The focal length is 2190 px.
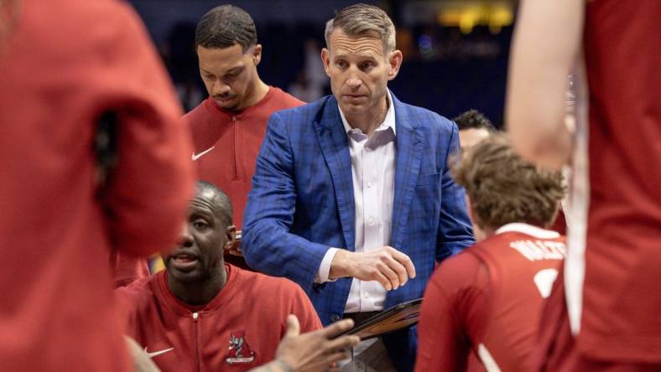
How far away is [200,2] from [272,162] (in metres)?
14.7

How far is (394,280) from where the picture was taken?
6.85 meters

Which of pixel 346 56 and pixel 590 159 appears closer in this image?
pixel 590 159

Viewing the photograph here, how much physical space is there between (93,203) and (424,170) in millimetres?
4876

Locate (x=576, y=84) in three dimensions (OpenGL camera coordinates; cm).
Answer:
(40, 17, -358)

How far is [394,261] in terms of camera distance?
6.81 metres

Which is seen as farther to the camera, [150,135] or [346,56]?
[346,56]

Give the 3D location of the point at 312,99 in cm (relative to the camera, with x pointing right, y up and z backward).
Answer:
(-16, 77, -1936)

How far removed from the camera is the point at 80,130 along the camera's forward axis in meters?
3.13

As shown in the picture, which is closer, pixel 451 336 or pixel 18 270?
pixel 18 270

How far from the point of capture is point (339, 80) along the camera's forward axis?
828 centimetres

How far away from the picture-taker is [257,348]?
7.32 meters

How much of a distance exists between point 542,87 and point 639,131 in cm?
17

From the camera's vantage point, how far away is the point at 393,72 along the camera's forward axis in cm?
870

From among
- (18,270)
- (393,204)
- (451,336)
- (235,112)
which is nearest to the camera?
(18,270)

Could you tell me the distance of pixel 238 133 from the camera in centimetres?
971

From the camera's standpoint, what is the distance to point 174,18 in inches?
891

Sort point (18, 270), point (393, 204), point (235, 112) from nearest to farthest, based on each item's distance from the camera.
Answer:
point (18, 270) < point (393, 204) < point (235, 112)

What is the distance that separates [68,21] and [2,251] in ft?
1.11

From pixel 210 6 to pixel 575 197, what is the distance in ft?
62.8

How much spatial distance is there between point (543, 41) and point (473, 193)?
2.11 meters

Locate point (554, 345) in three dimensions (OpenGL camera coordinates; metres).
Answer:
(0.39, -0.28, -3.78)

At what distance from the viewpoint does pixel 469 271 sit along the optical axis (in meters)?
5.23
